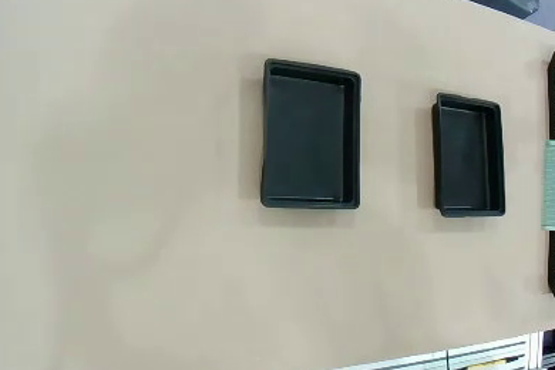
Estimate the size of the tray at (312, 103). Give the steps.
Real span ≈ 18.8 cm
Edge pixels: (309, 206), (313, 65)
Span in the image = √((313 - 309)² + (206 - 65)²) = 141 px
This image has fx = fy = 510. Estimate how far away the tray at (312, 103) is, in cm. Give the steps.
Distance = focal length · real span / span in the image = 510 · 18.8 / 141 = 68.0 cm
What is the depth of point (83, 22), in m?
0.534
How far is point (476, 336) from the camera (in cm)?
83.0
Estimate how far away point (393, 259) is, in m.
0.748
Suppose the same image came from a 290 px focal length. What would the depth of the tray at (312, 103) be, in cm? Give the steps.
Distance = focal length · real span / span in the image = 290 · 18.8 / 141 = 38.7 cm
